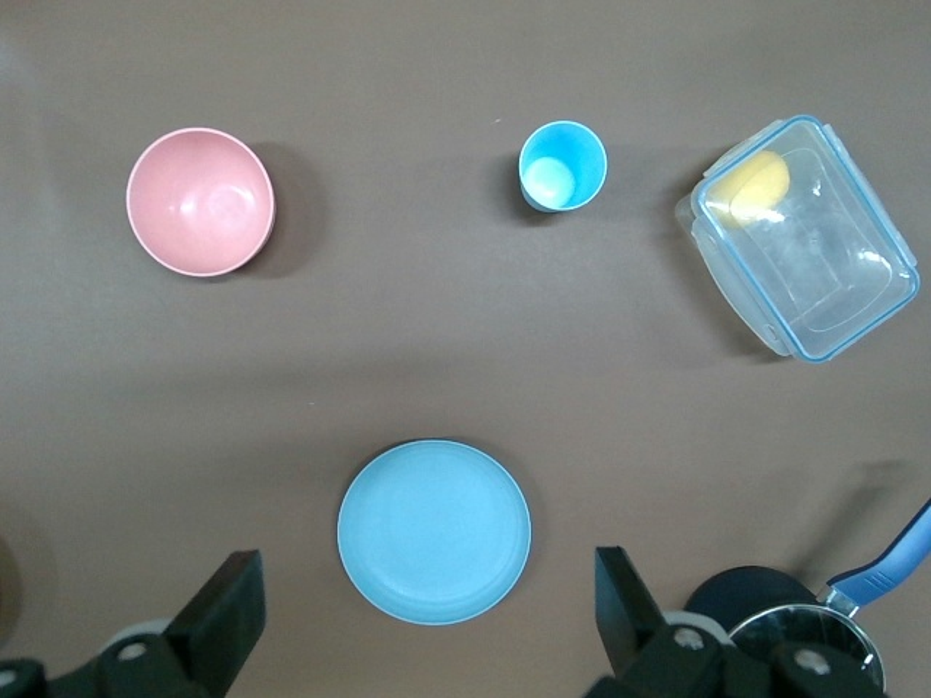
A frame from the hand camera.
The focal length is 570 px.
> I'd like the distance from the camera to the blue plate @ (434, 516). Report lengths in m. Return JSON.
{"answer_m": 0.601}
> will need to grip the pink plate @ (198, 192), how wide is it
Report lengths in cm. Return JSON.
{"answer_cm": 13.5}
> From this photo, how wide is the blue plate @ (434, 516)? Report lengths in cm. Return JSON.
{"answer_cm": 20.3}
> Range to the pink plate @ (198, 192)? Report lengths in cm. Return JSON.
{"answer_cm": 55.6}
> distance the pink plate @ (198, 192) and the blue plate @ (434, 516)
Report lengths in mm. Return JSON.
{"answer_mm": 410}
